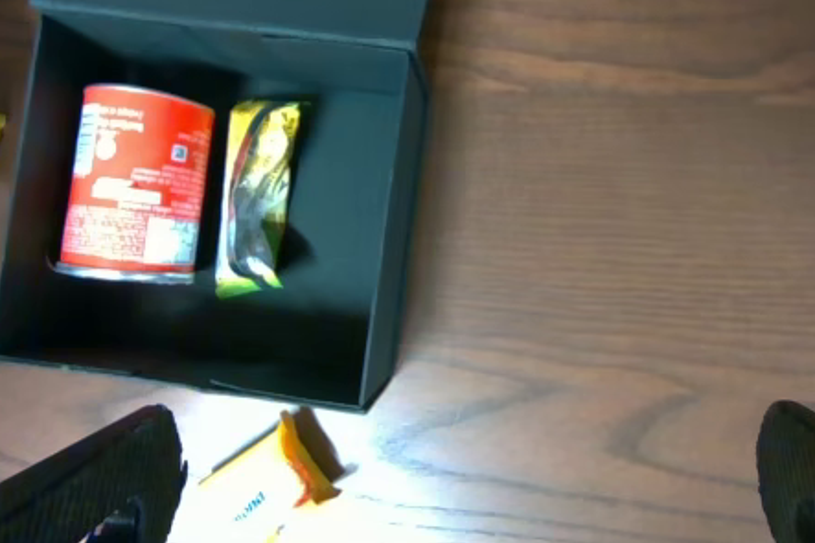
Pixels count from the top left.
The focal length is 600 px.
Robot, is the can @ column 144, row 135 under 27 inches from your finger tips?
Yes
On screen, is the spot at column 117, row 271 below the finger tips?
No.
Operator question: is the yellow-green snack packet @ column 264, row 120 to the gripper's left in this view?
Yes
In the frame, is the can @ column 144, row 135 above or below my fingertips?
In the frame, the can @ column 144, row 135 is above the fingertips.
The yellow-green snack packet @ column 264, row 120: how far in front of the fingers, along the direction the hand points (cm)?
26.0 centimeters ahead.
